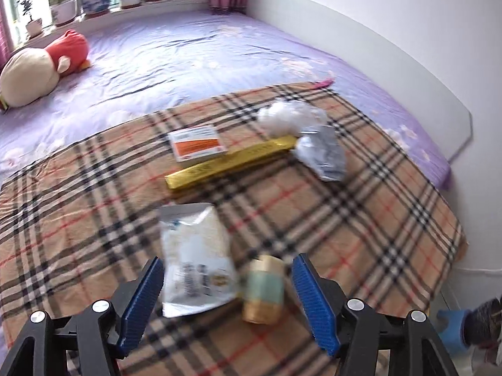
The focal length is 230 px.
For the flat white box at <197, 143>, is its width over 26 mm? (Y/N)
Y

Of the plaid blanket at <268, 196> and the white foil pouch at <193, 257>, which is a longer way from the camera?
plaid blanket

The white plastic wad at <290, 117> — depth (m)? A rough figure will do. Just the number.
0.25

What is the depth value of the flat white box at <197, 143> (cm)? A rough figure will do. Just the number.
23

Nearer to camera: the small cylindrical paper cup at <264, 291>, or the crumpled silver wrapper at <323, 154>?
small cylindrical paper cup

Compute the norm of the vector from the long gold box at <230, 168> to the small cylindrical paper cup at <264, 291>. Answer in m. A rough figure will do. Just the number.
0.12

